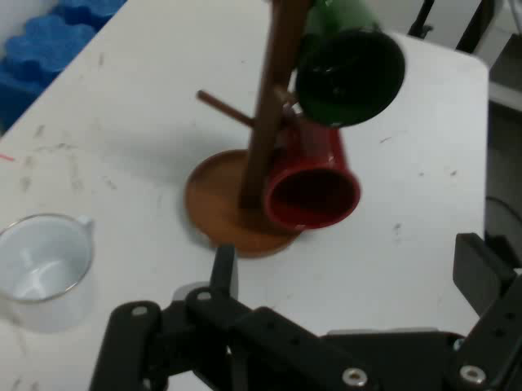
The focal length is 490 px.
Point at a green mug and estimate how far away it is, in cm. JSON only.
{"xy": [351, 65], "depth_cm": 40.2}
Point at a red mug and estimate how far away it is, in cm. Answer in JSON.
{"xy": [312, 191], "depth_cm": 55.2}
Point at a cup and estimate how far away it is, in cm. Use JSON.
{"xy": [46, 248], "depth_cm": 48.1}
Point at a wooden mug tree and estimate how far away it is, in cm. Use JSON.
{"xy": [223, 191], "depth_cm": 56.8}
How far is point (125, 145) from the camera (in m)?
0.606
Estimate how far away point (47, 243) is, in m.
0.476
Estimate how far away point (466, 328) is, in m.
0.536
